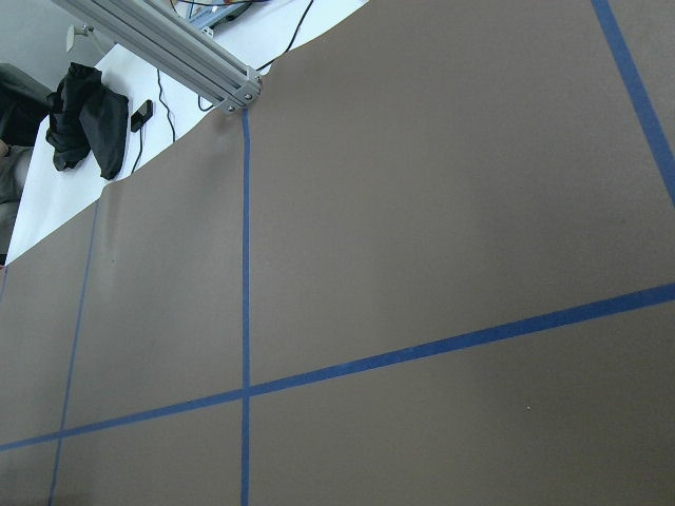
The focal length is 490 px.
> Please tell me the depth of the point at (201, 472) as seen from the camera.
roughly 49.4 cm
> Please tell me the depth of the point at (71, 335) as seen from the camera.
roughly 77.1 cm
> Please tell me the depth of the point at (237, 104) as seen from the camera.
roughly 63.8 cm
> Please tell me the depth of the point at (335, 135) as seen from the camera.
roughly 51.5 cm
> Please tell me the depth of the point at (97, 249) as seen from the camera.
roughly 80.2 cm
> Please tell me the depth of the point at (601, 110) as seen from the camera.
roughly 34.6 cm
